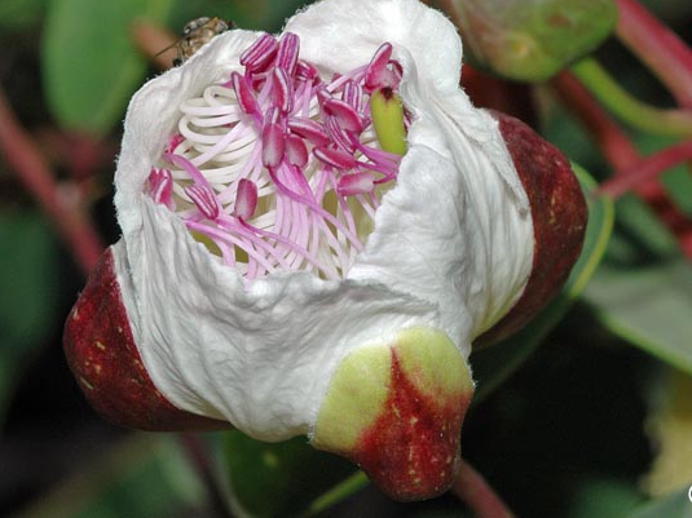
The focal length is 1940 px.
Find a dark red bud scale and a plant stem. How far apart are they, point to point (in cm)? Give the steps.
Dark red bud scale: pixel (549, 222), depth ≈ 10.9 cm
Plant stem: pixel (633, 103), depth ≈ 13.7 cm
Gap in the image plane ≈ 1.2 cm
Depth gap = 13.7 − 10.9 = 2.8 cm
Straight-line distance = √(gap in the image plane² + depth gap²) = √(1.2² + 2.8²) = 3.0 cm
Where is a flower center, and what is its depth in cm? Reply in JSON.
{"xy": [281, 162], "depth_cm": 10.6}
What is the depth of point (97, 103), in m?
0.17
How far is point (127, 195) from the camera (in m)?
0.10
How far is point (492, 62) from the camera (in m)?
0.12
